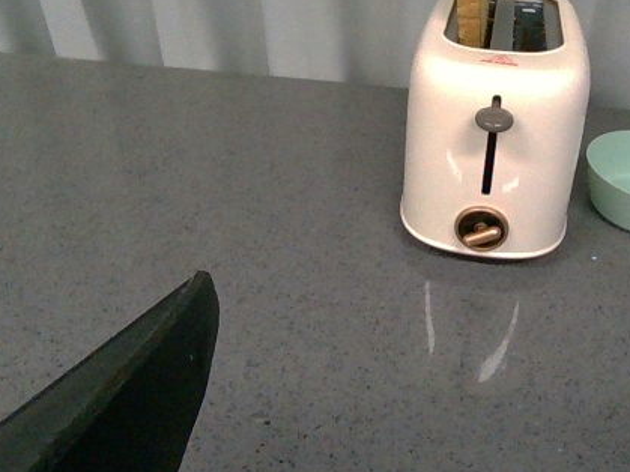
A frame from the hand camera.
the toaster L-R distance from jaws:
2.1 inches right
